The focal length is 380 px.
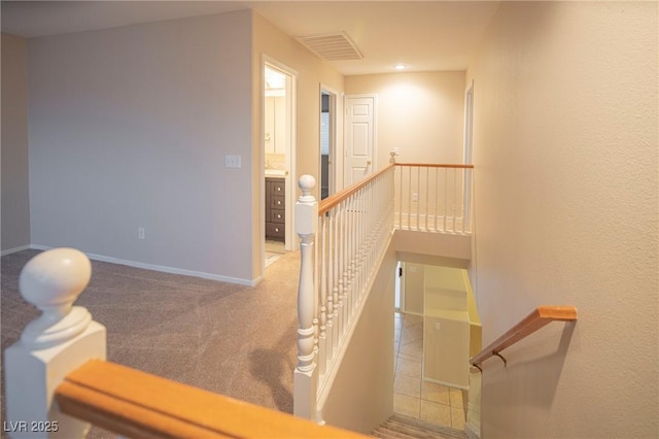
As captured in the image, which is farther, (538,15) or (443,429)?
(443,429)

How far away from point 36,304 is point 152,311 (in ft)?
8.88

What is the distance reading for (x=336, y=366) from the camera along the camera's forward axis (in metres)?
2.19

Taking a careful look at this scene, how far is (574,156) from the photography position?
5.21ft

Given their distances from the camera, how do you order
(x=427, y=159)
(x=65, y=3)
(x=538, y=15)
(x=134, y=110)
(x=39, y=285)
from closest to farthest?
(x=39, y=285)
(x=538, y=15)
(x=65, y=3)
(x=134, y=110)
(x=427, y=159)

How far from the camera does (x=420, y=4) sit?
321cm

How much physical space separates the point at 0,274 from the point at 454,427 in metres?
5.91

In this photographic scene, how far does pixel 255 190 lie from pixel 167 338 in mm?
1497

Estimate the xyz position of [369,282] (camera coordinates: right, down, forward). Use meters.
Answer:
(0.34, 0.55, 3.28)

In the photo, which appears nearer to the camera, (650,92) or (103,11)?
(650,92)

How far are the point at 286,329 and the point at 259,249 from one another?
1.13 meters

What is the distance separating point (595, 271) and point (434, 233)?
369cm

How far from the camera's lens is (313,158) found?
199 inches

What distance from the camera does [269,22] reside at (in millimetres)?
3594

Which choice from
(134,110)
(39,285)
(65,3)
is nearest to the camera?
(39,285)

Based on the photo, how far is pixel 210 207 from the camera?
3664mm

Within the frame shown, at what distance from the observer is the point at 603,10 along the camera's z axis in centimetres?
136

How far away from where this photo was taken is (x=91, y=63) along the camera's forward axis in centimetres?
406

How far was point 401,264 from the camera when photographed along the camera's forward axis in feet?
27.8

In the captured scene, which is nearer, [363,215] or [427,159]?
[363,215]

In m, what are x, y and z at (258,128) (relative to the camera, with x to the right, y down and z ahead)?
(-0.65, -0.84, 3.52)

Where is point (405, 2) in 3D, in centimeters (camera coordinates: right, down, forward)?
(63, -180, 317)

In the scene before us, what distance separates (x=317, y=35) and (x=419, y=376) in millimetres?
5746
